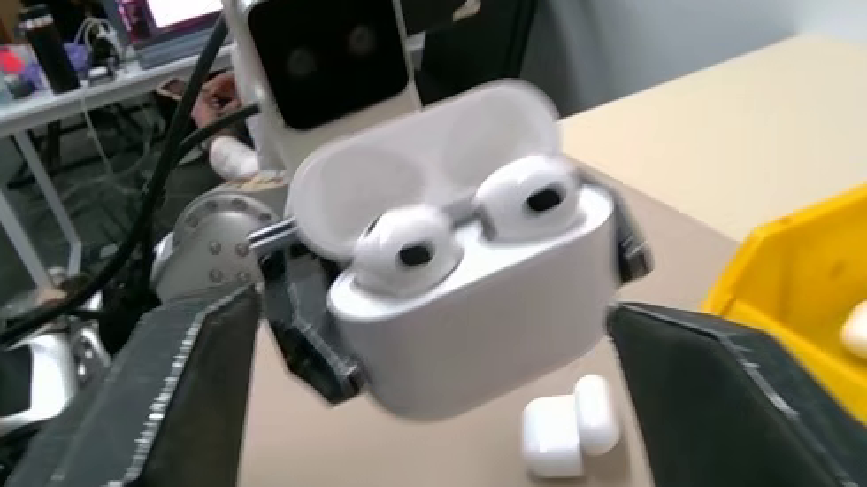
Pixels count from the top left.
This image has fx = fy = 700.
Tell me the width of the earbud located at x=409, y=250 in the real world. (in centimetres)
Roughly 1.8 centimetres
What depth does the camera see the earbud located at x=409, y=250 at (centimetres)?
Roughly 11.8 centimetres
